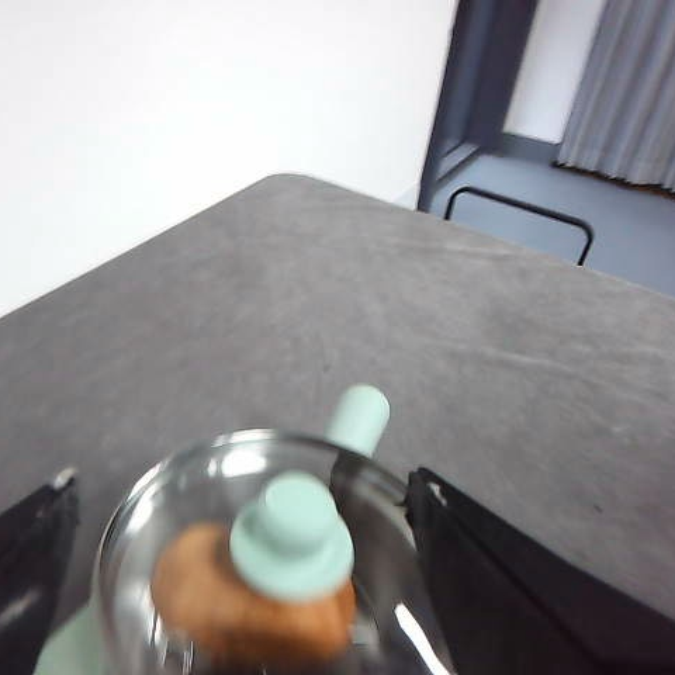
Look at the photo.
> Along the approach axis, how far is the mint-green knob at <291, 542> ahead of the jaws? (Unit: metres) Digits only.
0.092
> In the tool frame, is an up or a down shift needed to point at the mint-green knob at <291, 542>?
down
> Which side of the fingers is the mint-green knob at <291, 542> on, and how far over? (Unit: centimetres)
right: 1.7
